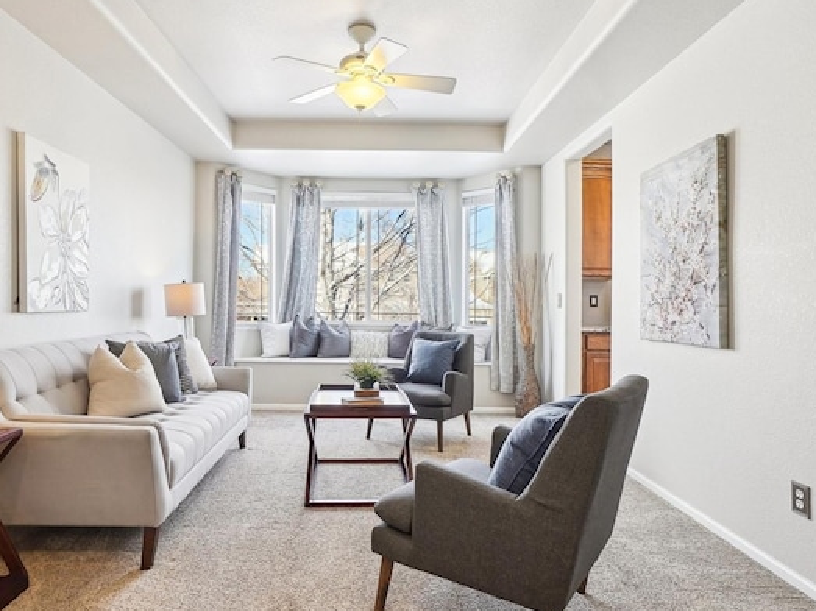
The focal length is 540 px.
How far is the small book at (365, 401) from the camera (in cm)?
335.5
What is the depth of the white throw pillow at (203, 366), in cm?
405.1
